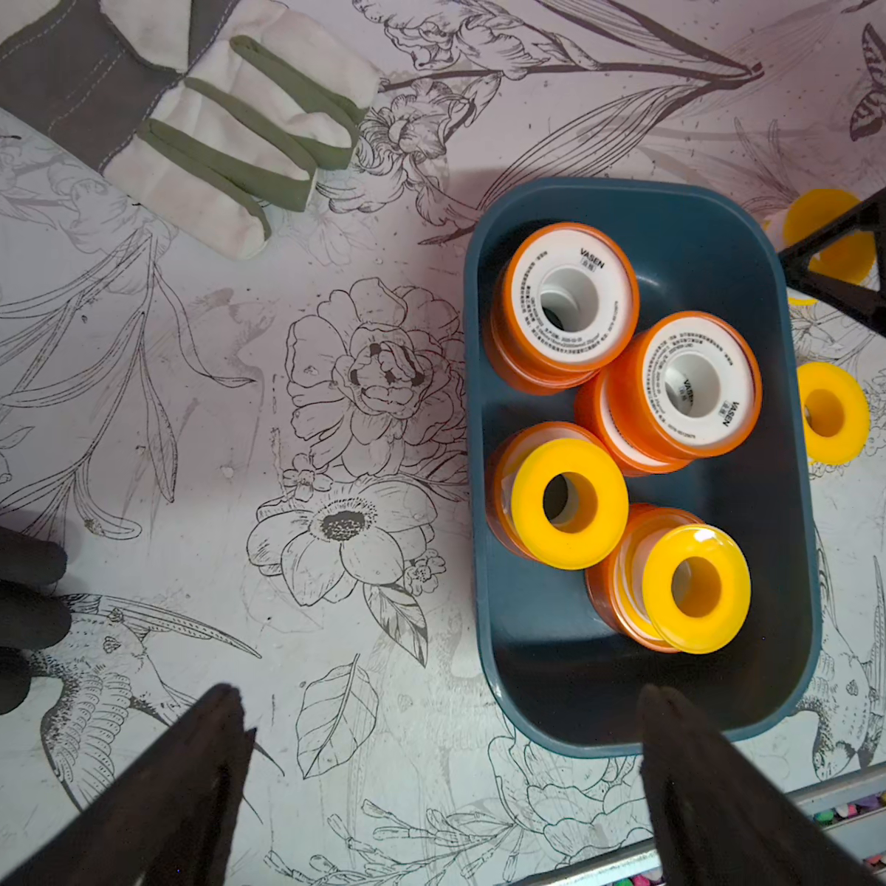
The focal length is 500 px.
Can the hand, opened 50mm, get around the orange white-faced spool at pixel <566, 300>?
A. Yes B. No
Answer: B
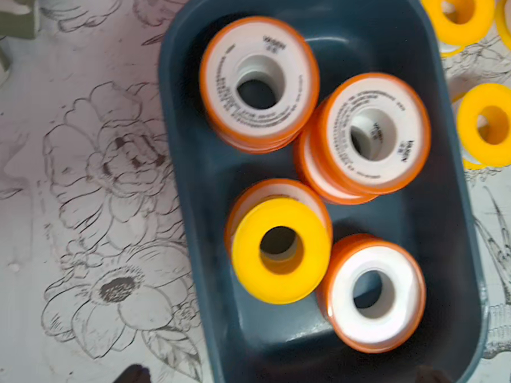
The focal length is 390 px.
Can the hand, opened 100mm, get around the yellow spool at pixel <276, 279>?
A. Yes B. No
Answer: A
